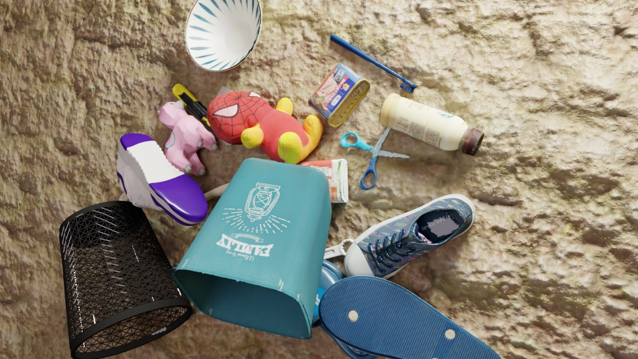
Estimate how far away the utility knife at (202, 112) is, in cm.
94.6
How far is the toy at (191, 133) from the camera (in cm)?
93.6
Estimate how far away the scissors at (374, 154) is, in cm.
79.0
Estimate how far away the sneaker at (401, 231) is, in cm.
72.0
